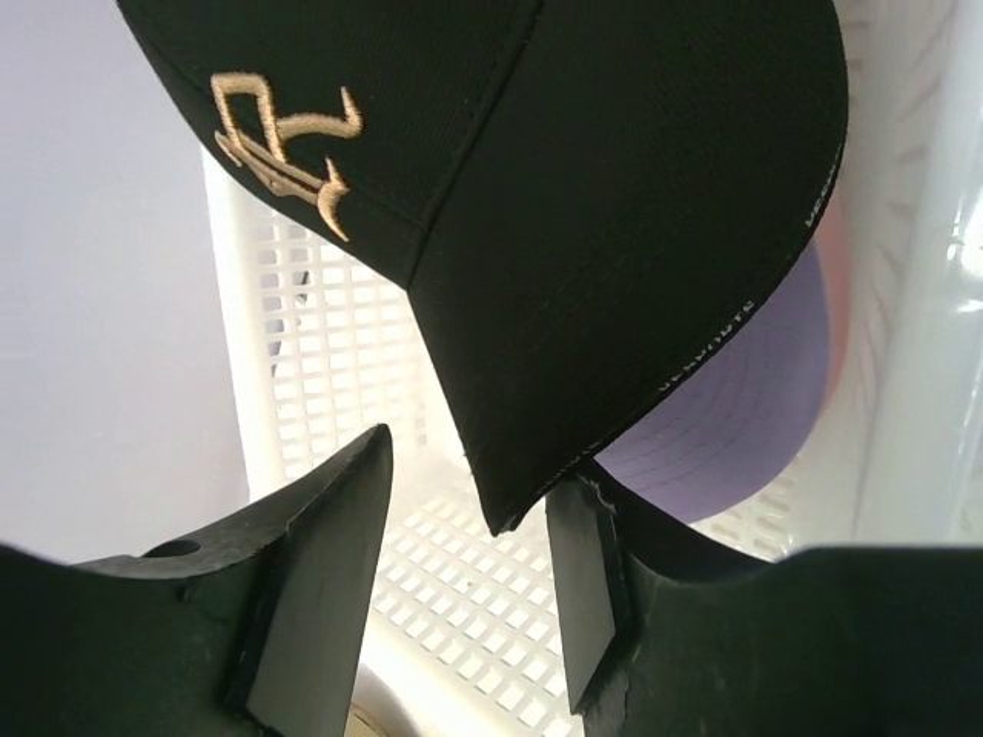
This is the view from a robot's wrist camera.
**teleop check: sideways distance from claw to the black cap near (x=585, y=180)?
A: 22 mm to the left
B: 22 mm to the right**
B

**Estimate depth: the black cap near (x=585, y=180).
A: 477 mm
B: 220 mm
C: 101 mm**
C

